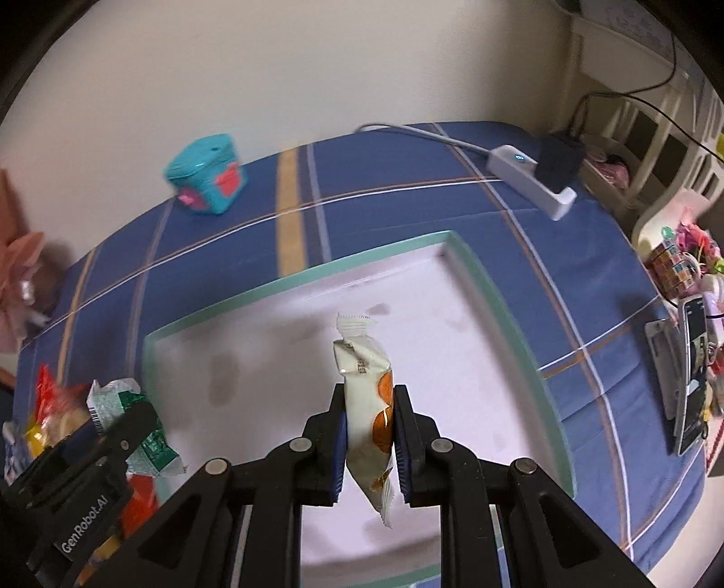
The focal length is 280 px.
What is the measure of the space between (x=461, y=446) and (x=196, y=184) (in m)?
0.34

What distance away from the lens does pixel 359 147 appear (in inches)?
13.17

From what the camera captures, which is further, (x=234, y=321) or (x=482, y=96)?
(x=482, y=96)

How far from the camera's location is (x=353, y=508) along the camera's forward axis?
0.16m

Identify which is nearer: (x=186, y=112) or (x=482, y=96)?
(x=186, y=112)

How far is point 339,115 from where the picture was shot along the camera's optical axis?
32.8cm

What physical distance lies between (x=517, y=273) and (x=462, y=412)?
13.8cm

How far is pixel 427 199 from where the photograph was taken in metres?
0.28

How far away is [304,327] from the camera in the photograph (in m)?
0.22

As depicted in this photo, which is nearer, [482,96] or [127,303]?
[127,303]

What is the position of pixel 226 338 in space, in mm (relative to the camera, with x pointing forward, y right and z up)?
(221, -121, -17)

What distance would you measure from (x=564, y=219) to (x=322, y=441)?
345 mm

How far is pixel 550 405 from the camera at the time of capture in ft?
0.49

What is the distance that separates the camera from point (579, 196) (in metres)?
0.28

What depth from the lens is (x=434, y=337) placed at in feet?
0.68

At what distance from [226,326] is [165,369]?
7.8 cm

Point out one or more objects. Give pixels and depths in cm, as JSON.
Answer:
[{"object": "tray", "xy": [299, 276], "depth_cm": 21.3}, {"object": "cream-and-orange snack packet", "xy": [367, 398], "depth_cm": 9.6}, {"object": "black plug", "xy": [559, 161], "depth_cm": 20.7}]

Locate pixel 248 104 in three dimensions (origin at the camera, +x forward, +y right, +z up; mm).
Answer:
(273, -163, 294)
